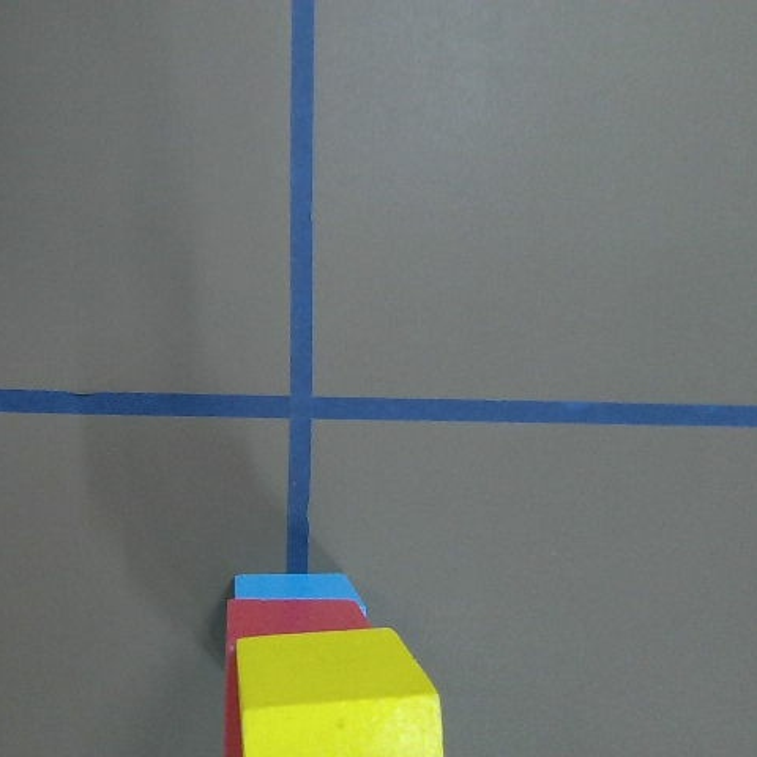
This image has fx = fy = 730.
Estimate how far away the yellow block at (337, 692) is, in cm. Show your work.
Real size ≈ 5.0 cm
Edges: (240, 692), (436, 692)
Apparent size = 436 - 240 = 196 px
Distance from the camera = focal length · real size / apparent size = 730 · 5.0 / 196 = 18.6 cm
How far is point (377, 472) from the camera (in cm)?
32.8
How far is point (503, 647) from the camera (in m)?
0.333
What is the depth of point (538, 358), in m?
0.333
